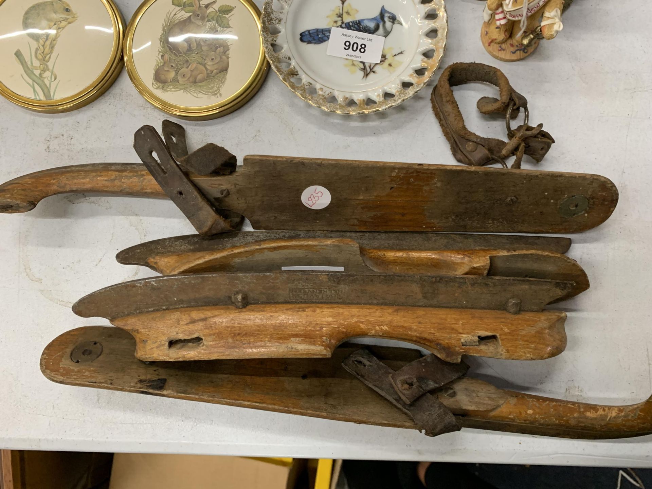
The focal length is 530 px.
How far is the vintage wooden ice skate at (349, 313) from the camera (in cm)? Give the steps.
Endpoints: (74, 313), (564, 320)
Real size ~ 36.5 cm
Apparent size = sqrt((564 - 74)**2 + (320 - 313)**2) = 490 px
Depth = focal length * real size / apparent size = 530 * 36.5 / 490 = 39.5 cm
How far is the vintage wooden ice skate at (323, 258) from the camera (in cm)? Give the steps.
Endpoints: (115, 255), (588, 276)
Real size ~ 37.3 cm
Apparent size = sqrt((588 - 115)**2 + (276 - 255)**2) = 473 px
Depth = focal length * real size / apparent size = 530 * 37.3 / 473 = 41.8 cm
